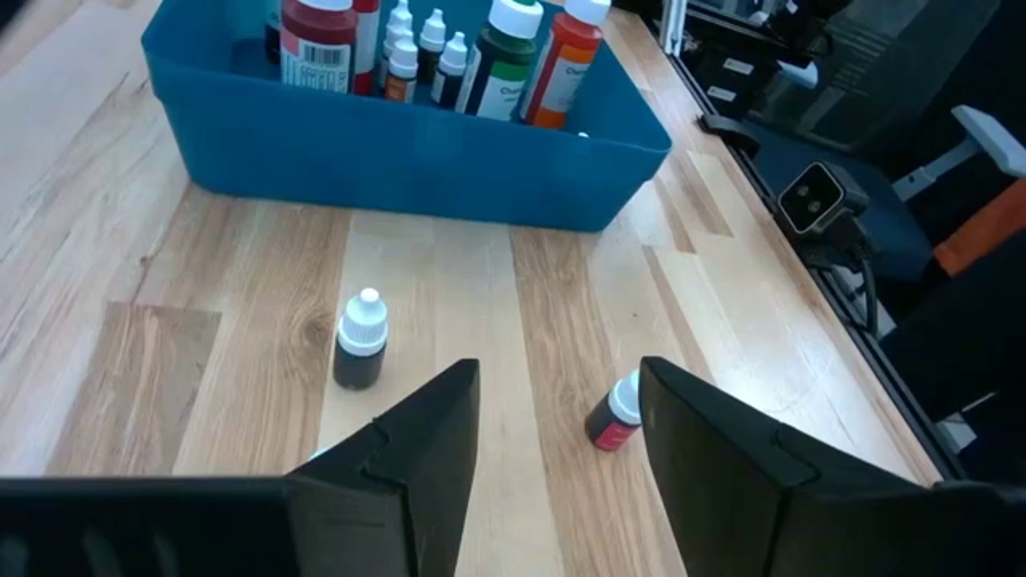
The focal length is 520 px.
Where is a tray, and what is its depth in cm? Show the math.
Pixel: (401, 137)
Endpoints: (154, 87), (670, 144)
Span in the image = sqrt((670 - 154)**2 + (144 - 87)**2) = 519 px
Actual span ~ 25.0 cm
Depth = focal length * actual span / span in the image = 520 * 25.0 / 519 = 25.0 cm
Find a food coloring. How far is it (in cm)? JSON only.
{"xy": [361, 340], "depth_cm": 19.0}
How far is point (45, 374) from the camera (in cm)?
17.8
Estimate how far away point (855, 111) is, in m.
1.616
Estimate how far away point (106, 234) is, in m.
0.222
